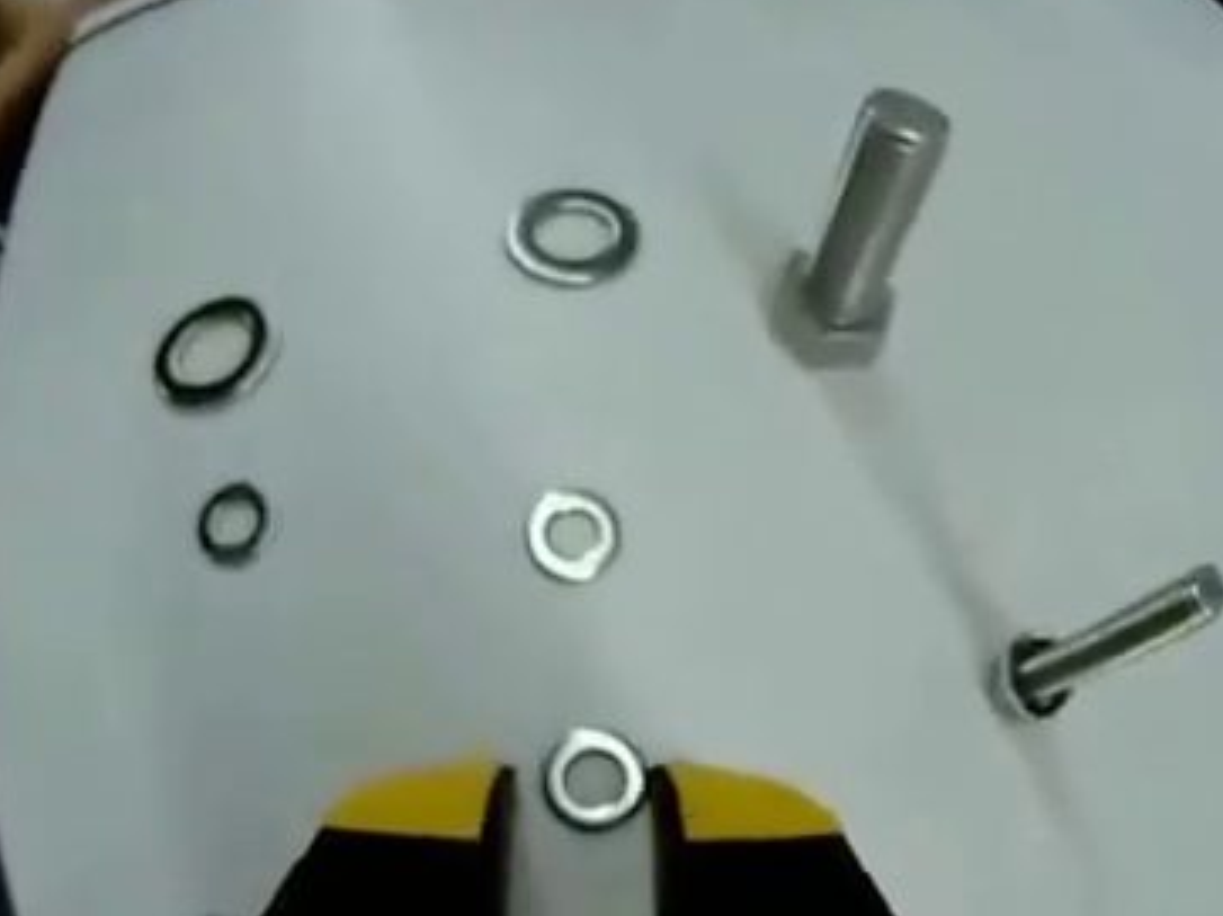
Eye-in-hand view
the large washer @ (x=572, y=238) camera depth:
0.19 meters
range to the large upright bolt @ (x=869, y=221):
0.13 meters
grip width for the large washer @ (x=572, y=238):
0.03 meters
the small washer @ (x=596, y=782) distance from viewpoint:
0.12 meters
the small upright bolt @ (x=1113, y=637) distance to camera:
0.10 meters
